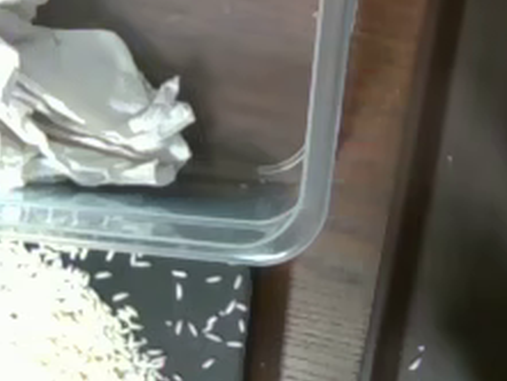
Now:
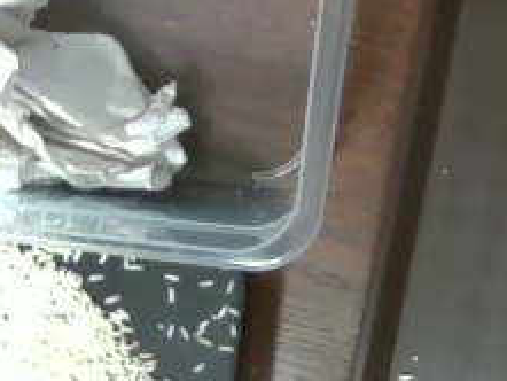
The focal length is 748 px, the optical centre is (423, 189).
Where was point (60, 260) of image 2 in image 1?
[67, 258]
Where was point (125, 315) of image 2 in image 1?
[133, 312]
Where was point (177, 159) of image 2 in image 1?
[182, 154]
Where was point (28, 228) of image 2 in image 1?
[34, 226]
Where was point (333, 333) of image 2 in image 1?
[342, 327]
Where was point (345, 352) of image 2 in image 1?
[354, 346]
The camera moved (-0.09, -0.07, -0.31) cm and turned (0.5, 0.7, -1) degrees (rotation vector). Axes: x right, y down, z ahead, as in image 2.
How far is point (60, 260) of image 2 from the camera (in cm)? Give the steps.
In image 1: (67, 258)
Lens distortion: small
Corrected for the turn = (67, 258) rotated by (-0.5, -0.7, 1) degrees = (54, 259)
Parallax in x = 54 - 60 = -6 px, too small to triangulate
Depth ~ 31.0 cm
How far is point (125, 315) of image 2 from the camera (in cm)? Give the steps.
In image 1: (133, 312)
Lens distortion: small
Corrected for the turn = (133, 312) rotated by (-0.5, -0.7, 1) degrees = (120, 314)
Parallax in x = 120 - 125 = -5 px, too small to triangulate
Depth ~ 31.2 cm
